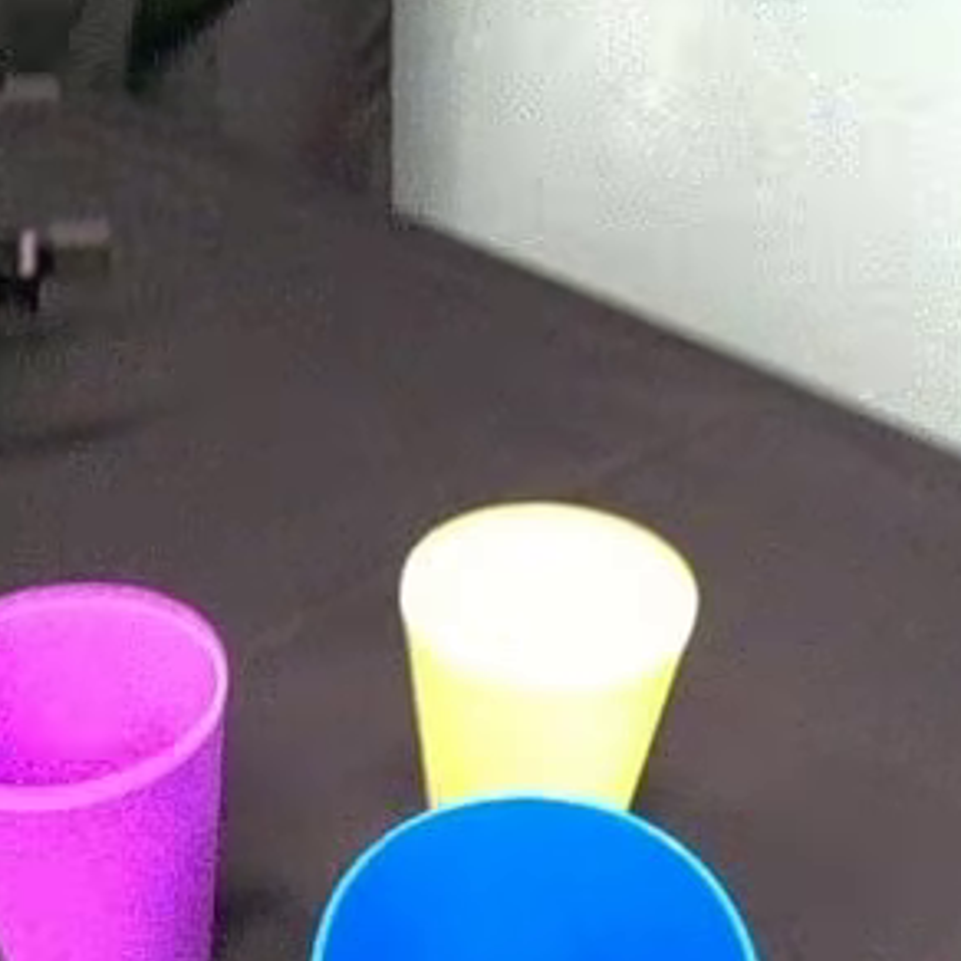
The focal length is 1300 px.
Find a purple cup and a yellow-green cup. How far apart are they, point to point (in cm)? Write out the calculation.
Purple cup: at (60, 715), depth ≈ 28.6 cm
Yellow-green cup: at (544, 610), depth ≈ 28.4 cm
Offset in the image plane ≈ 10.9 cm
Depth offset = 28.6 - 28.4 = 0.2 cm
Straight-line distance = √(offset in the image plane² + depth offset²) = √(10.9² + 0.2²) = 10.9 cm
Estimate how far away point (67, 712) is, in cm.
28.6
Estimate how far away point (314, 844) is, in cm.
33.3
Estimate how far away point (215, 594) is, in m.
0.417
